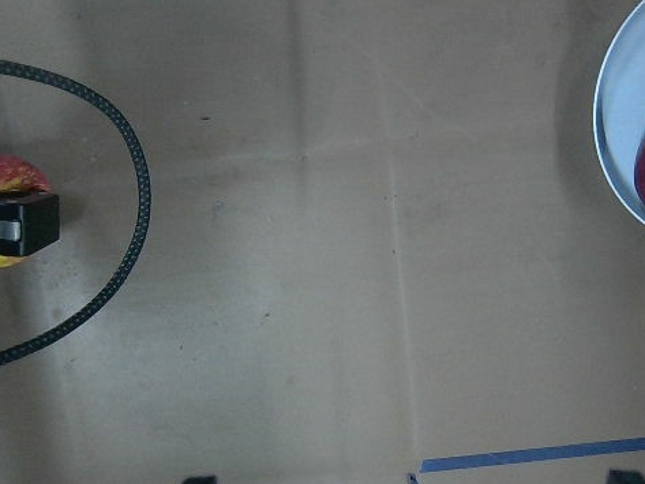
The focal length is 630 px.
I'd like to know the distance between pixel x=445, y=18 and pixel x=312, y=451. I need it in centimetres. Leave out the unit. 31.9
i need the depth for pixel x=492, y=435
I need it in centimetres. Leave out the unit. 45.7
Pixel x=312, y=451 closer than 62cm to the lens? Yep.
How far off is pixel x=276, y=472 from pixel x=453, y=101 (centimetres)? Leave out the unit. 29.7
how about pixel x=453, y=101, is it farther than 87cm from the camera Nope.
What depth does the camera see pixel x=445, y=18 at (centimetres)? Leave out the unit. 41.6
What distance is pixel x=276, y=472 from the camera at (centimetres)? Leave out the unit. 47.0
